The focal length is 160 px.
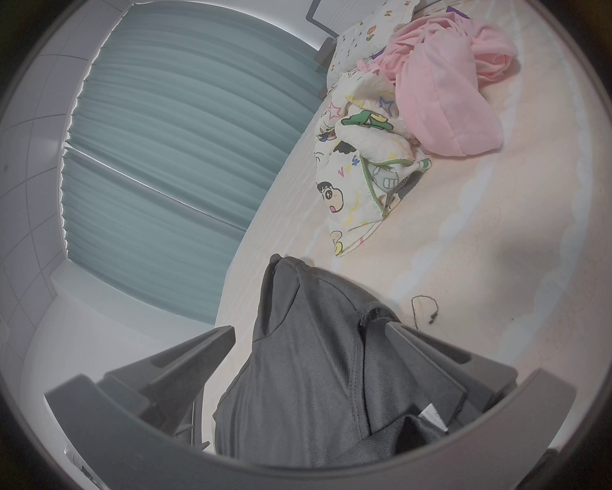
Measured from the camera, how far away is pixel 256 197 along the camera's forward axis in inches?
57.25

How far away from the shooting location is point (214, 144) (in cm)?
113.7

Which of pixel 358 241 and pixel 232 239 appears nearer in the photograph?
pixel 358 241

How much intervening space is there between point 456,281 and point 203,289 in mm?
2093

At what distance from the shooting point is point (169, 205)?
118.8cm

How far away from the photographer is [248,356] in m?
0.29

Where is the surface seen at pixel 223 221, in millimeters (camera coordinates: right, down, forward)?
(-764, -222, 1433)

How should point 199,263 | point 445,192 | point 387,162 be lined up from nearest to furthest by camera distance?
point 445,192
point 387,162
point 199,263

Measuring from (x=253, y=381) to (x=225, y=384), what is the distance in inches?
9.62

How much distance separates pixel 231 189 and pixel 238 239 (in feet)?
1.54

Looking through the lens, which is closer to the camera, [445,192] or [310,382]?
[445,192]

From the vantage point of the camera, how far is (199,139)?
3.513 ft

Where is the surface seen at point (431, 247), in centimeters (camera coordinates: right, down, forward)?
(9.1, 0.2, 10.2)

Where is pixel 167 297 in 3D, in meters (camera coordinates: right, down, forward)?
(-1.650, 0.625, 1.556)

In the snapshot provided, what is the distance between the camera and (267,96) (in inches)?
41.62

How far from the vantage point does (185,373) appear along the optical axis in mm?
46

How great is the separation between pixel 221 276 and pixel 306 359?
175.9cm

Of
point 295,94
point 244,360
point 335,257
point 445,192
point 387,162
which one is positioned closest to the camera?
point 445,192

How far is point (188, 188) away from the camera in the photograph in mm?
1217

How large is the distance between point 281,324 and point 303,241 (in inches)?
5.45

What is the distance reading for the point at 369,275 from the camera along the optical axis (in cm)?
14.1

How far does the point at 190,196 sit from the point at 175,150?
427 millimetres

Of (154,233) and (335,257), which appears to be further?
(154,233)
